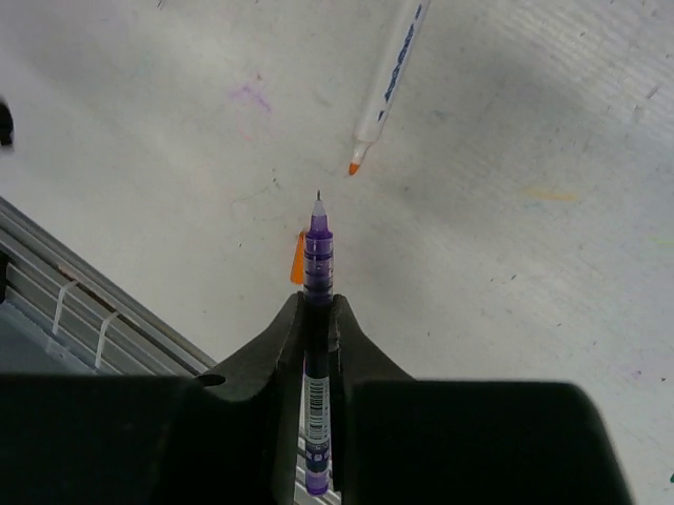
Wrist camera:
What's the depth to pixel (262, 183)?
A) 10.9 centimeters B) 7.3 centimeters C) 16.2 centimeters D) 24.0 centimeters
D

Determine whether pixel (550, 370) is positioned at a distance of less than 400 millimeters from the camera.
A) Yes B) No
A

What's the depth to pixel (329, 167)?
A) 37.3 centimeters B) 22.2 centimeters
B

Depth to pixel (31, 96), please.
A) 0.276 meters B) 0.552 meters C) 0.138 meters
A

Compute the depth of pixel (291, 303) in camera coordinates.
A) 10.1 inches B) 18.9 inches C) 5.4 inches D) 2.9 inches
C

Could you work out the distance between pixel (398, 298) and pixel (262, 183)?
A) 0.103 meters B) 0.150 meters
A

